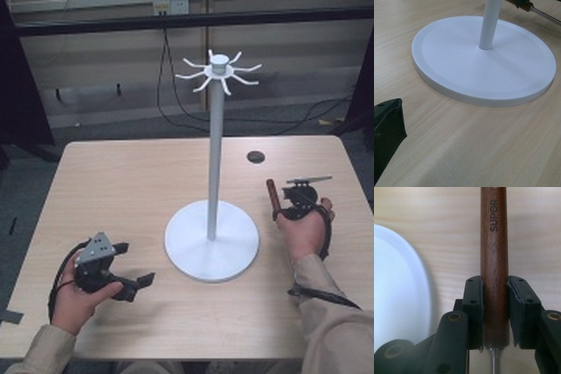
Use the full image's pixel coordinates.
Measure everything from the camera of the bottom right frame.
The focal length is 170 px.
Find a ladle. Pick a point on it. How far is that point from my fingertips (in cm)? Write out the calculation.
Where the fingertips would meet: at (492, 290), depth ≈ 11.2 cm
Ladle: at (494, 265), depth ≈ 9.3 cm
Ahead = object depth - fingertip depth = 9.3 - 11.2 = -1.9 cm
Right of the fingertips ≈ -0.1 cm
Down from the fingertips ≈ -1.5 cm
Total distance = √(ahead² + right² + down²) = √((-1.9)² + (-0.1)² + (-1.5)²) = 2.4 cm
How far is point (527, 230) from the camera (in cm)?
15.6
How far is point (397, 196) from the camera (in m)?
0.199
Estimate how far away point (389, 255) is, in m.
0.156
